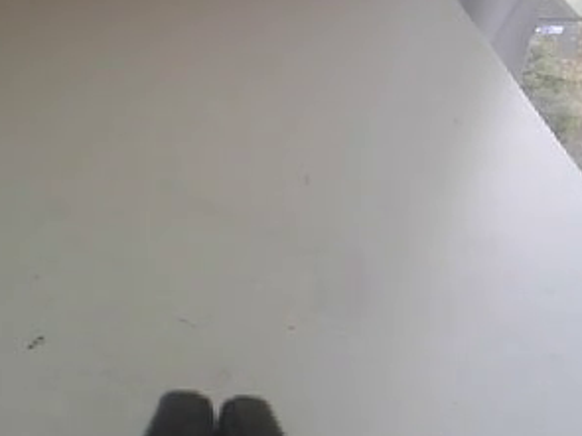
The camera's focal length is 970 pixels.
The camera depth at the spot at column 0, row 2 is 54.8 centimeters.
The distance from the spot at column 0, row 2 to the spot at column 324, row 4 is 19.6 centimeters.
By my estimate, the spot at column 139, row 330 is 34.9 centimeters from the camera.
Looking at the spot at column 52, row 14 and the spot at column 50, row 168, what sits nearer the lens is the spot at column 50, row 168.
A straight line from the spot at column 419, row 24 to the spot at column 139, row 330 would be 32.3 centimeters long.
The camera depth at the spot at column 478, row 103 is 52.5 centimeters.
